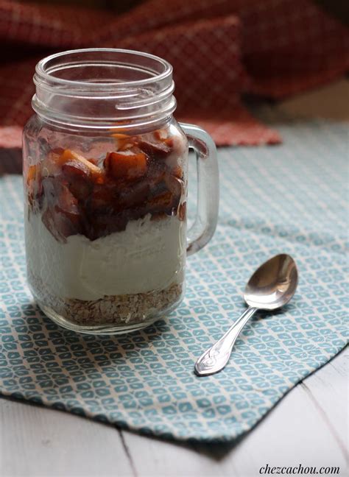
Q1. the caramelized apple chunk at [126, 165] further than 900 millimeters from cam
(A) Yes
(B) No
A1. (B) No

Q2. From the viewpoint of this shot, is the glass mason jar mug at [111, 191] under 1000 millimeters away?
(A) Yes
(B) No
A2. (A) Yes

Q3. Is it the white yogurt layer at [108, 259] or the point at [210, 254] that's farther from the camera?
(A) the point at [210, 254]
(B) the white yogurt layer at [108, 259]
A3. (A) the point at [210, 254]

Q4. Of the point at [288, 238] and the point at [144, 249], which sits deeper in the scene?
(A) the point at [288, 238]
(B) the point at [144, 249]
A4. (A) the point at [288, 238]

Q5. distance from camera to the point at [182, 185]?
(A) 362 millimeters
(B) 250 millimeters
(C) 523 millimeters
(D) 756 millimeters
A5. (C) 523 millimeters

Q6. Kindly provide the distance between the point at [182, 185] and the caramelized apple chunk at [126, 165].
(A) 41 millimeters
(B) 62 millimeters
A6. (A) 41 millimeters

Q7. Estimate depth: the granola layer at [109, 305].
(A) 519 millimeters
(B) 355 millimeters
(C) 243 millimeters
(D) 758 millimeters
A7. (A) 519 millimeters

